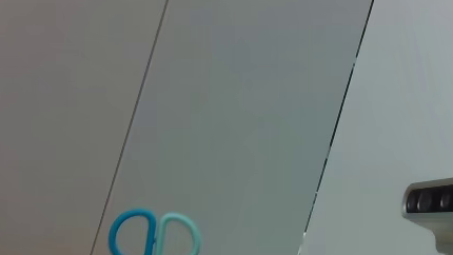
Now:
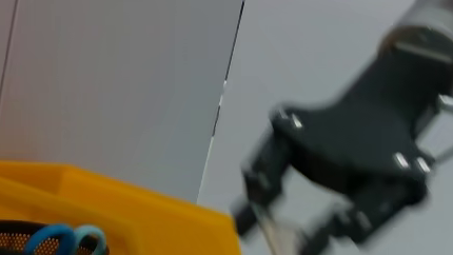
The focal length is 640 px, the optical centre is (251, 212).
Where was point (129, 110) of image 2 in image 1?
out of view
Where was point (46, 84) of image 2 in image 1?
[135, 245]
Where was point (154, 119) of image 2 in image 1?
out of view
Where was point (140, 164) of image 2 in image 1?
out of view
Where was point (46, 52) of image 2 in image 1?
[138, 215]
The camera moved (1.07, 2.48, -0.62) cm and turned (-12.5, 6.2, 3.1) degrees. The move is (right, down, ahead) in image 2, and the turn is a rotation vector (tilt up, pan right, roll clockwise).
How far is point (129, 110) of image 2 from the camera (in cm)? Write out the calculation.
Same point in image 1: out of view, so can't triangulate
Depth by eye ≈ 70.0 cm
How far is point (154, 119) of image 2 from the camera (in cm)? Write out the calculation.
Same point in image 1: out of view, so can't triangulate
Depth by eye ≈ 75.2 cm
